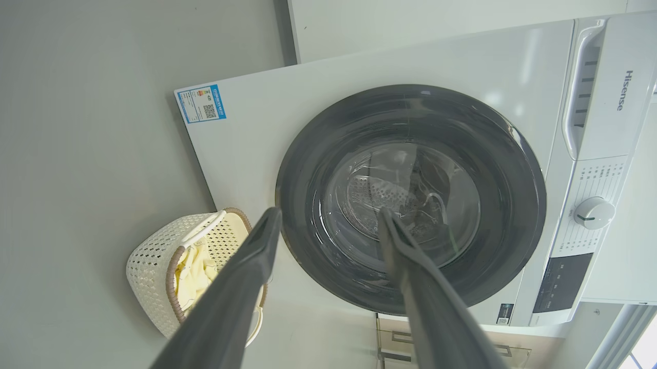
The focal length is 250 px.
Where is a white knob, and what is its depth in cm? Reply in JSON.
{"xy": [594, 212], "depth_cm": 41.2}
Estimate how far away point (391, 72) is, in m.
0.395
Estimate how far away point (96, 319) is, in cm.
41.4
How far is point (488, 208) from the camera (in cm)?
43.5
